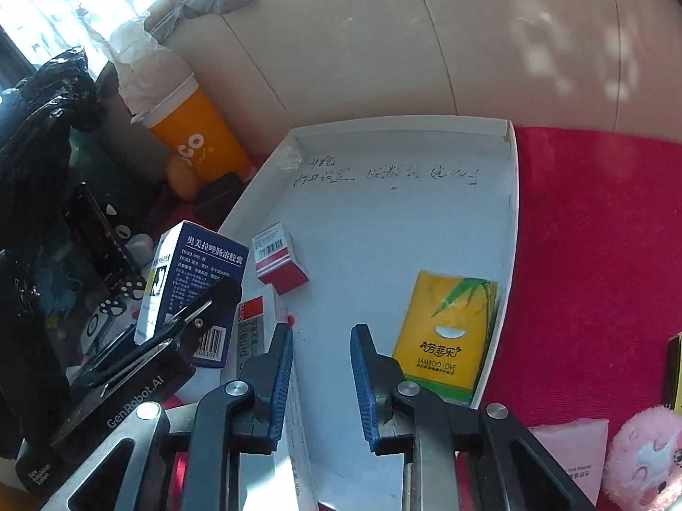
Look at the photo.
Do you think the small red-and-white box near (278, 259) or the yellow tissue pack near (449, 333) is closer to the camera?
yellow tissue pack
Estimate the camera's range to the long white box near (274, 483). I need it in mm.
146
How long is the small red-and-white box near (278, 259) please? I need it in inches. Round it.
2
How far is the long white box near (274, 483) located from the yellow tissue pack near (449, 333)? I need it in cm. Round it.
14
